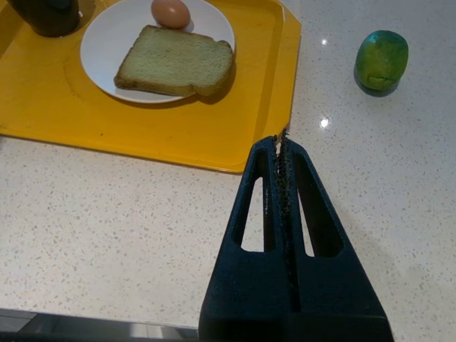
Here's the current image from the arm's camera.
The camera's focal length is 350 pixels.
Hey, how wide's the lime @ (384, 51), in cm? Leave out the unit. 6.0
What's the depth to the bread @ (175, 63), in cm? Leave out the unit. 43.0
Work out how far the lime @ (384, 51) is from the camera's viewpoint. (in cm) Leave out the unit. 41.6
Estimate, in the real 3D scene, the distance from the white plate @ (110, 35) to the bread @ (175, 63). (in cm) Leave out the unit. 11.8
